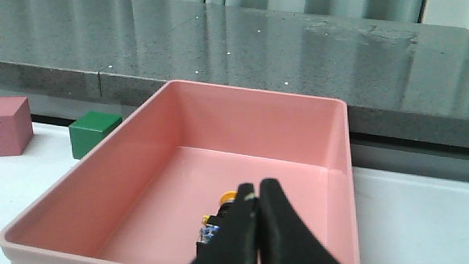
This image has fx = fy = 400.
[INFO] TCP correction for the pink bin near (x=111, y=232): left by 14.9 cm, down by 19.2 cm
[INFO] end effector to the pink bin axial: 23.1 cm
